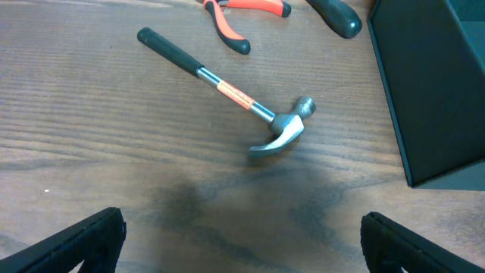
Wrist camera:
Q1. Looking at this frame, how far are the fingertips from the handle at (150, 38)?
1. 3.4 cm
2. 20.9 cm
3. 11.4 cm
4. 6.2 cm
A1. 2.

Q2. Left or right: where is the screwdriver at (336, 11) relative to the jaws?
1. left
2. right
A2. 2.

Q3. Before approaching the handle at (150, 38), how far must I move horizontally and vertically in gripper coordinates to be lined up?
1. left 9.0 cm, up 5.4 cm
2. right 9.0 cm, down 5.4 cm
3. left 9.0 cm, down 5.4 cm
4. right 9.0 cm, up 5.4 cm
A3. 1.

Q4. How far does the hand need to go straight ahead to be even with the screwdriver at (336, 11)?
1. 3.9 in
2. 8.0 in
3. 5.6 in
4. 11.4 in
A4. 2.

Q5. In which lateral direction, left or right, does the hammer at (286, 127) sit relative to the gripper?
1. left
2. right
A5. 2.

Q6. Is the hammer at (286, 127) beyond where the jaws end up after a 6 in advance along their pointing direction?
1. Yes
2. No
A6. 2.

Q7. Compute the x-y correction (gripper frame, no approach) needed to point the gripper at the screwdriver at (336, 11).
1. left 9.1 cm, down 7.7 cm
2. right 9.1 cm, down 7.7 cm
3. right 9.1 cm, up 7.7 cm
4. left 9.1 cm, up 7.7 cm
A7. 3.

